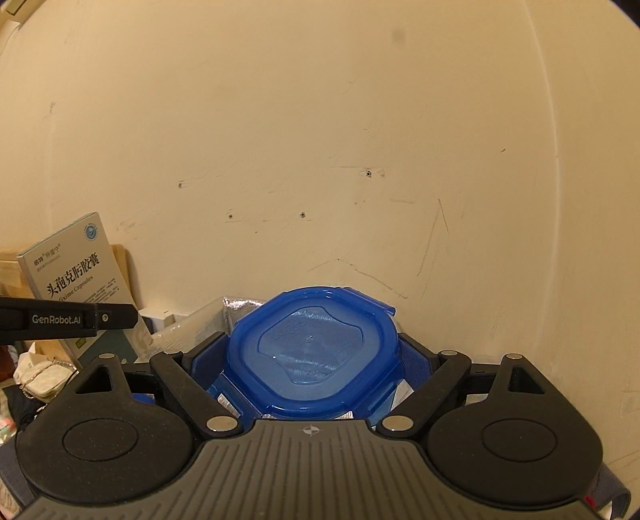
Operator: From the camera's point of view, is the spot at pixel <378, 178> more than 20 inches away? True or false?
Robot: false
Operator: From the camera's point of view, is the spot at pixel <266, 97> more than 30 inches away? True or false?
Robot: false
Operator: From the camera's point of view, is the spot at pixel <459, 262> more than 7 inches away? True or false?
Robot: true
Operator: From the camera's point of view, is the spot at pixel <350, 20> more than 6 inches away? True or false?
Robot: true
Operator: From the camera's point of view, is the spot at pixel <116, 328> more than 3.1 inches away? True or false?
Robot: true
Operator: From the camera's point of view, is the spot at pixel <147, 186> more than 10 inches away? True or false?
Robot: true
